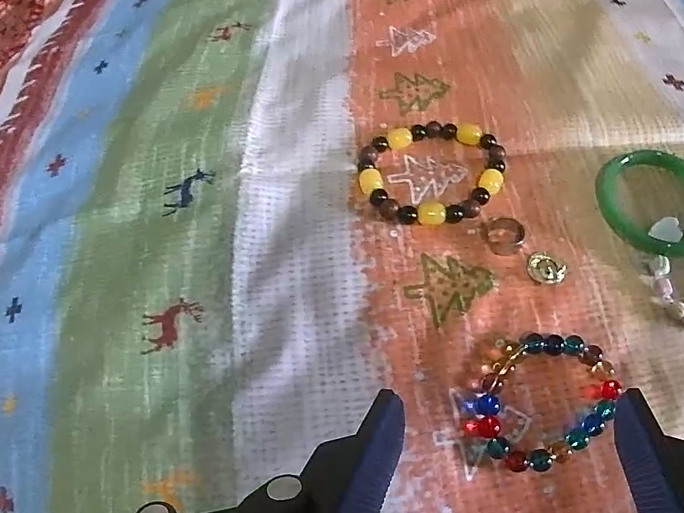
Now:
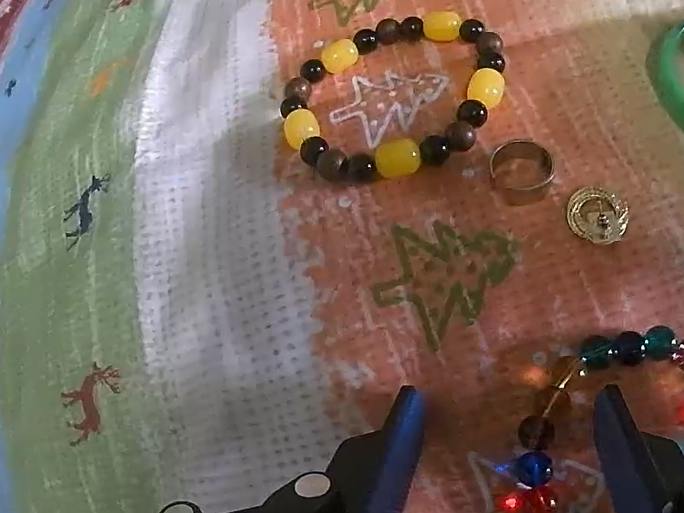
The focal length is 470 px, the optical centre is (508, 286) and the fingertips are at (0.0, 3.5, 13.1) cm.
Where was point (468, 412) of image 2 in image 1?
[454, 364]
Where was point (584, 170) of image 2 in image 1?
[542, 241]
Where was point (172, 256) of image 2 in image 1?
[264, 241]
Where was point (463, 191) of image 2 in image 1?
[467, 241]
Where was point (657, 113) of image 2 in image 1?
[595, 213]
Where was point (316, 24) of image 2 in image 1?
[383, 110]
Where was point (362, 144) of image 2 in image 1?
[409, 200]
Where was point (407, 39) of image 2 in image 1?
[444, 137]
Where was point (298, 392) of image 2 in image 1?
[345, 340]
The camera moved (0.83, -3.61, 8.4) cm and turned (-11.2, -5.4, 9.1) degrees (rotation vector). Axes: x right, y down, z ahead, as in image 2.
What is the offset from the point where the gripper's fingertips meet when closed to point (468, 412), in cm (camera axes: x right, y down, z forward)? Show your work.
Match in image 1: (454, 364)
Lens distortion: small
Without the rotation = (454, 364) rotated by (11.2, 5.4, -9.1) degrees = (504, 275)
Parallax in y = 275 - 412 = -137 px
Pixels from centre = 275 - 286 = -11 px
Depth = (focal length * move down - pixels from centre * move ahead) / parallax = (470 * (-3.61) - (-11) * 8.4) / (-137) = (-1696.7 - (-92.4)) / (-137) = -1604.3 / (-137) = 11.7 cm
Right of the camera = (x - centre x) * depth / focal length = (468 - 508) * 11.7 / 470 = -1.0 cm
Down from the camera = (y - centre y) * depth / focal length = (412 - 286) * 11.7 / 470 = 3.1 cm
Offset = (right, down, depth) - fingertips = (-1.0, 3.1, 11.7) - (0.0, 3.5, 13.1) = (-1.0, -0.4, -1.4) cm
Would closing now pinch that exact spot? yes
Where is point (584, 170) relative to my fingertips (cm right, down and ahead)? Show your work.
Match in image 1: (542, 241)
Lens distortion: too large to triangulate
Estimated depth ≈ 14.1 cm
Right of the camera ≈ 2.4 cm
Down from the camera ≈ -3.6 cm
Offset = (right, down, depth) - fingertips = (2.4, -3.6, 14.1) - (0.0, 3.5, 13.1) = (2.4, -7.1, 1.0) cm
Would closing now pinch that exact spot? no
